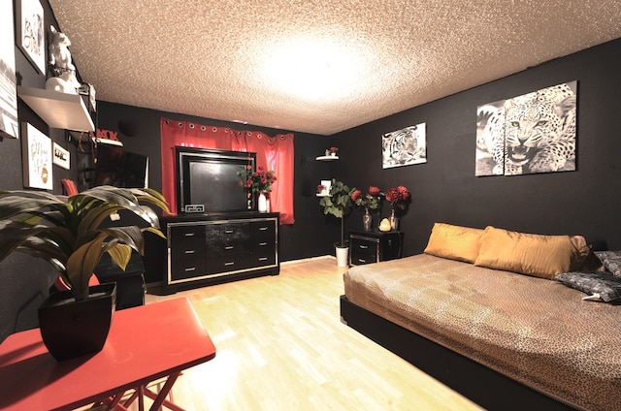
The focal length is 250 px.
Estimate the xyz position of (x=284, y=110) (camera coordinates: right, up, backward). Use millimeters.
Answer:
(-379, 1396, -3697)

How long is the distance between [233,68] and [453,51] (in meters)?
2.03

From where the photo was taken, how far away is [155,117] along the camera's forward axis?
3.60 m

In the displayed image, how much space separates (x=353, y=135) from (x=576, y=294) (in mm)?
3665

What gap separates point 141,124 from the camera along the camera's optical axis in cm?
350

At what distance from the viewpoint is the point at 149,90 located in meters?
2.95

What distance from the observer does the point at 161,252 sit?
3527 millimetres

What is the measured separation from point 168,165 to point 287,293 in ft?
8.23

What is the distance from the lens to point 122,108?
11.1ft

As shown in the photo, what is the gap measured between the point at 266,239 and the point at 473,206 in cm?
287

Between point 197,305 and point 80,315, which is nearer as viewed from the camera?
point 80,315

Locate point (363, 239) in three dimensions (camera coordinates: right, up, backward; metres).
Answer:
(0.81, -0.53, -3.83)

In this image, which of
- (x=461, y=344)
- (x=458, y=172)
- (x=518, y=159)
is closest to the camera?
(x=461, y=344)

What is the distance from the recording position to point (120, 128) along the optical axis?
339cm

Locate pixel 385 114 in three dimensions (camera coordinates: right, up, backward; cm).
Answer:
(120, 144, -399)

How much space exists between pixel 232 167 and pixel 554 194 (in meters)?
4.03

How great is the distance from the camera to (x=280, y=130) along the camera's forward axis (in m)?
4.68

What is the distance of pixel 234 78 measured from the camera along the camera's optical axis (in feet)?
8.71

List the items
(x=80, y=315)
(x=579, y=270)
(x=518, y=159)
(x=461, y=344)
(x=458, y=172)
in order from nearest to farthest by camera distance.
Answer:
1. (x=80, y=315)
2. (x=461, y=344)
3. (x=579, y=270)
4. (x=518, y=159)
5. (x=458, y=172)

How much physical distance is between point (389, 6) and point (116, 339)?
91.2 inches

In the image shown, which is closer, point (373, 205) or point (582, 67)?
point (582, 67)

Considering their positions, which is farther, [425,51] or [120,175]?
[120,175]

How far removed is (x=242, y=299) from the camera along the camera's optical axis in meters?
3.07
